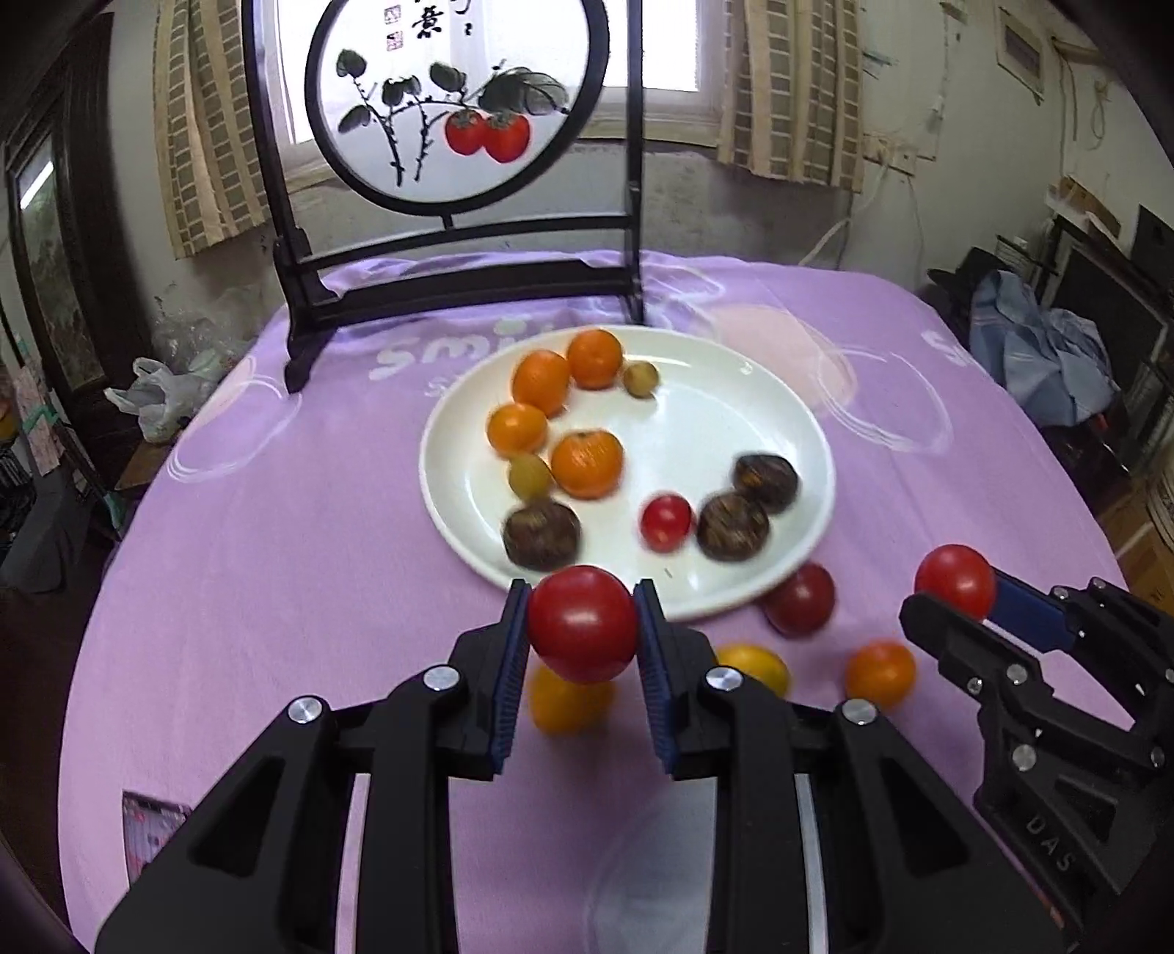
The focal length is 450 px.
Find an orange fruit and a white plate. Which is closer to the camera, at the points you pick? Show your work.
Orange fruit: at (588, 459), depth: about 25.2 cm
White plate: at (715, 409), depth: about 32.3 cm
Comparison: 25.2 < 32.3
Closer: orange fruit
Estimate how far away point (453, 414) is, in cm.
29.2
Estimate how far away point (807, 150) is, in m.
0.62
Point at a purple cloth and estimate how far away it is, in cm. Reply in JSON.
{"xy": [283, 564], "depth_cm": 23.9}
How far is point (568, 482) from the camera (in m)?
0.26
